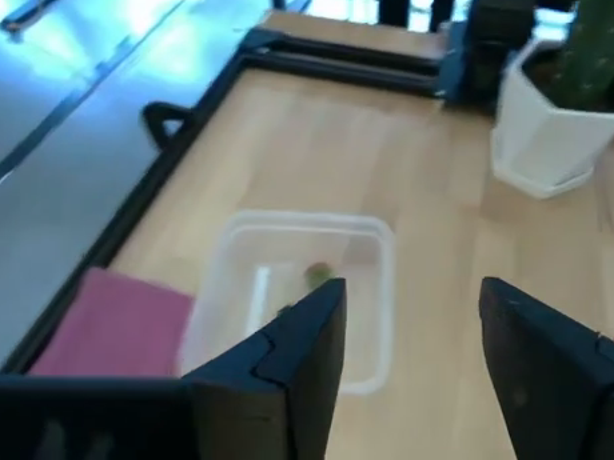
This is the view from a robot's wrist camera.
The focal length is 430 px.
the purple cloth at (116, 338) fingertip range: 39.2 cm
